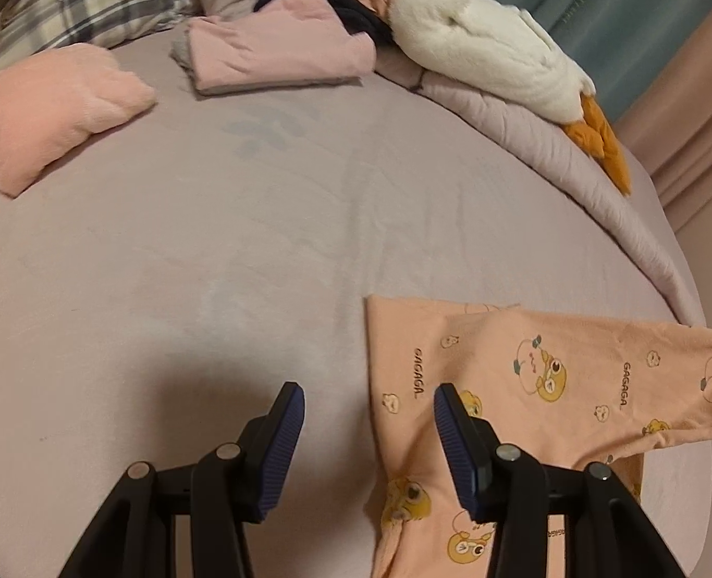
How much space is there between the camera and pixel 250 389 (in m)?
0.162

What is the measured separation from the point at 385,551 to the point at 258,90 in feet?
1.476

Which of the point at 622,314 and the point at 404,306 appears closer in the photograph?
the point at 404,306

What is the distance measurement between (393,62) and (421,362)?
0.491 meters

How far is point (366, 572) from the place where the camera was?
0.123 metres

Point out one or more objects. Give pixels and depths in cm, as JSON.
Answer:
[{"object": "mauve bedsheet", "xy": [217, 262], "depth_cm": 19.5}]

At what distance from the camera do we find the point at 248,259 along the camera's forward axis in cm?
20.3

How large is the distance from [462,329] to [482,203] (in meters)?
0.194

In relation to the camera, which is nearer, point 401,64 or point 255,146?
point 255,146

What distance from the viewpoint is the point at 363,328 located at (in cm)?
20.5

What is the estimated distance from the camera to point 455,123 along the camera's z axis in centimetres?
45.4

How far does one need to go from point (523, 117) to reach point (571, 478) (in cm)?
58.0

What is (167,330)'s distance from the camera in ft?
0.527

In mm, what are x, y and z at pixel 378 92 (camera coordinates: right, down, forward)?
(30, -298, 419)

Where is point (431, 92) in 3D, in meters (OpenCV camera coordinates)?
(0.122, -0.338, 0.462)

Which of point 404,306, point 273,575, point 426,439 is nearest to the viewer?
point 273,575

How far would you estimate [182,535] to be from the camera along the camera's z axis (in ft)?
0.360

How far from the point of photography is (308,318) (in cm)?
19.6
